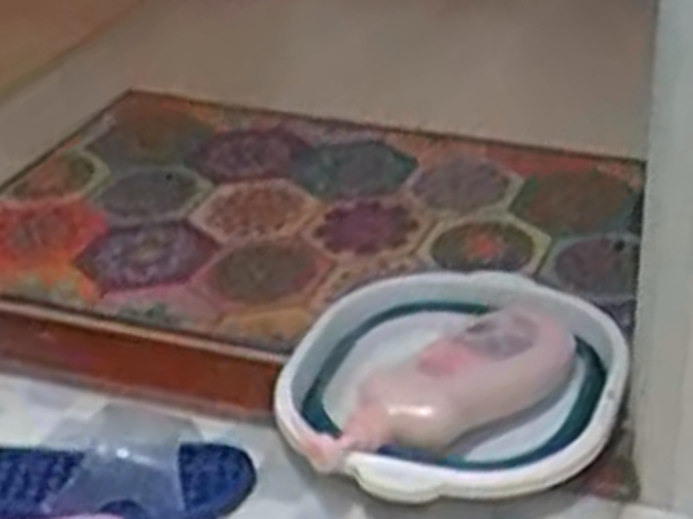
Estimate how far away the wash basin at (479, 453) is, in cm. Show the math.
Edges: (274, 387), (627, 387)
Real span ≈ 31.1 cm
Span in the image = 627 - 274 = 353 px
Focal length ≈ 1370 px
Distance from the camera = focal length * real span / span in the image = 1370 * 31.1 / 353 = 120.7 cm
